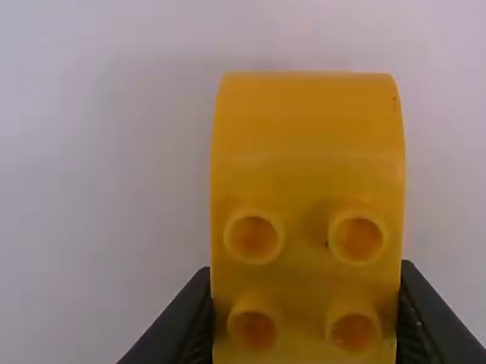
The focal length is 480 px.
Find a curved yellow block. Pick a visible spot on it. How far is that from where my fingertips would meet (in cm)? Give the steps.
Where the fingertips would meet: pixel (304, 291), depth ~ 9.5 cm
Curved yellow block: pixel (307, 149), depth ~ 7.7 cm
Ahead = object depth - fingertip depth = 7.7 - 9.5 = -1.8 cm
Right of the fingertips ~ 0.0 cm
Down from the fingertips ~ -2.9 cm
Total distance = sqrt(ahead**2 + right**2 + down**2) = sqrt((-1.8)**2 + 0.0**2 + (-2.9)**2) = 3.4 cm
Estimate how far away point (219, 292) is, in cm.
7.9
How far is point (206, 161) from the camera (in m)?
0.119
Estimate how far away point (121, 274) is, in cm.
12.2
